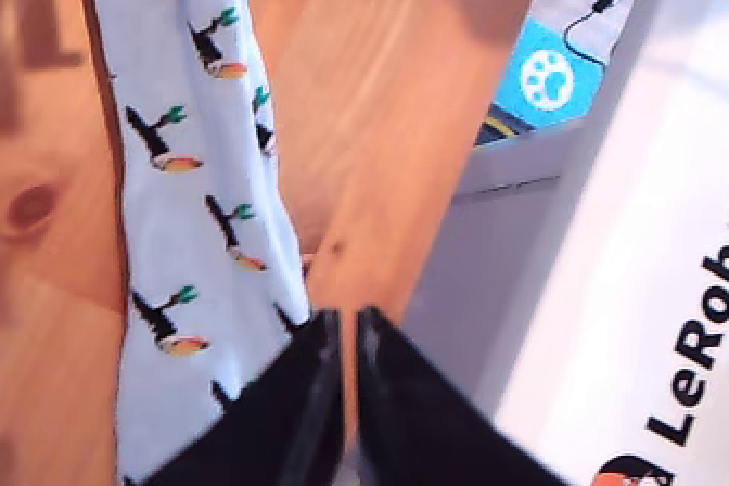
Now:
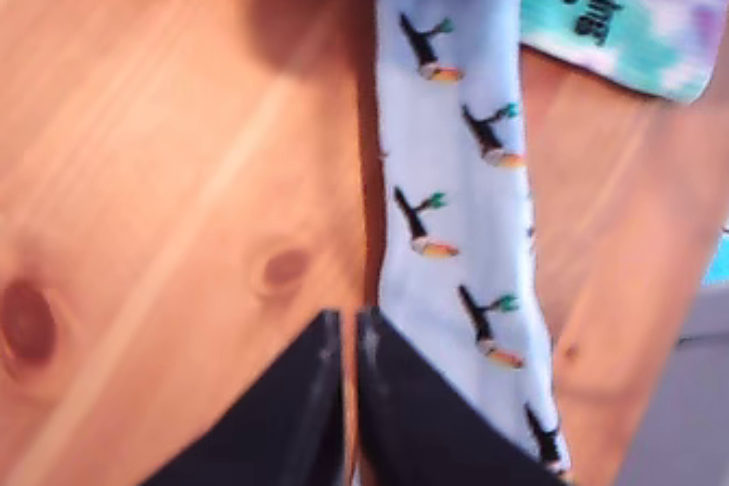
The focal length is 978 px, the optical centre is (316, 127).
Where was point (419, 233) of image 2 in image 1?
[160, 150]
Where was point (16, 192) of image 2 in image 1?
out of view
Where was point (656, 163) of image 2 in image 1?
[420, 48]
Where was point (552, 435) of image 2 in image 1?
hidden
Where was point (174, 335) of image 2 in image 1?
out of view
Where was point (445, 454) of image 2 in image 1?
on the gripper
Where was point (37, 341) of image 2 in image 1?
out of view
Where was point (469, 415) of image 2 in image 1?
on the gripper
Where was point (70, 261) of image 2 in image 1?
out of view
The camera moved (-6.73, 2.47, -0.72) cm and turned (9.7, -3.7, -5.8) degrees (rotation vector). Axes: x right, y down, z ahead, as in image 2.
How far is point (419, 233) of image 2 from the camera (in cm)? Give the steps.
In image 1: (160, 150)
Lens distortion: small
With the camera's turn undone = (160, 150) rotated by (-9.7, 3.7, 5.8) degrees = (212, 304)
Shift in x = 212 - 419 = -207 px
Pixels from centre = 212 - 316 = -104 px
Depth = (focal length * move right - pixels from centre * move ahead) / shift = (978 * (-6.73) - (-104) * (-0.72)) / (-207) = (-6581.94 - 74.88) / (-207) = -6656.82 / (-207) = 32.2 cm
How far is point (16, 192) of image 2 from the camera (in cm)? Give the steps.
In image 1: out of view, so can't triangulate
Depth ≈ 30.6 cm
